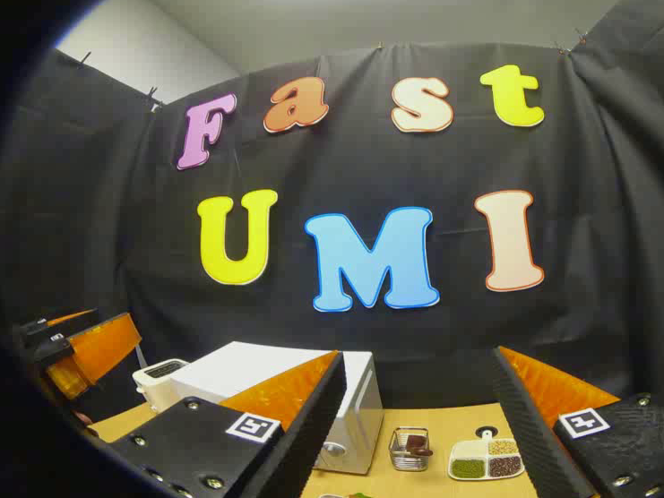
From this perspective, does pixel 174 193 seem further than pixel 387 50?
Yes

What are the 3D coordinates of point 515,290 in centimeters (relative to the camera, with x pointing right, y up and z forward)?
(47.4, -13.5, 63.7)

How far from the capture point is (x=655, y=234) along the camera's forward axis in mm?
357

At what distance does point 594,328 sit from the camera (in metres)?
0.515

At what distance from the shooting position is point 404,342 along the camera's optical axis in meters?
0.720

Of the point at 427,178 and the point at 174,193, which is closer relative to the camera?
the point at 427,178

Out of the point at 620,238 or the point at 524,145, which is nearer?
the point at 620,238

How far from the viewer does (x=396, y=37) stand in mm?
1608

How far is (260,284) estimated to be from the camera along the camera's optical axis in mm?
838

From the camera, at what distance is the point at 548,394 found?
74mm

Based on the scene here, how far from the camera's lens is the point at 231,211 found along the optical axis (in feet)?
2.839

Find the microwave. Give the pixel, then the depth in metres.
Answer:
[356, 407], 0.462 metres

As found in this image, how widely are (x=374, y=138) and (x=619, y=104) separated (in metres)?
0.766

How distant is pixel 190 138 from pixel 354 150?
0.663m

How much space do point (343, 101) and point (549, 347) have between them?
1.036 metres

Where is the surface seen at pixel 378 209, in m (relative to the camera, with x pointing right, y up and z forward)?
(0.123, 0.121, 0.754)

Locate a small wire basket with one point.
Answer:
(409, 450)

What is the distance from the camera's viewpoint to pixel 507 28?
3.902ft

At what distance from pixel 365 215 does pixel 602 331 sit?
2.587ft
